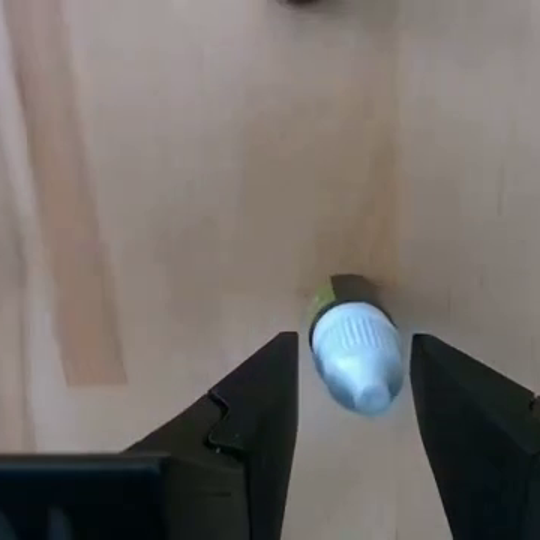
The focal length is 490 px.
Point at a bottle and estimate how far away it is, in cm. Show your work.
Pixel: (353, 332)
Edge pixels: (312, 351), (398, 339)
Apparent span = sqrt((398 - 312)**2 + (351 - 339)**2) = 87 px
Physical span ~ 1.9 cm
Depth = focal length * physical span / apparent span = 490 * 1.9 / 87 = 10.7 cm
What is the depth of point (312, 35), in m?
0.117
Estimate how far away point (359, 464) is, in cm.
14.6
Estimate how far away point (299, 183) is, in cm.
12.6
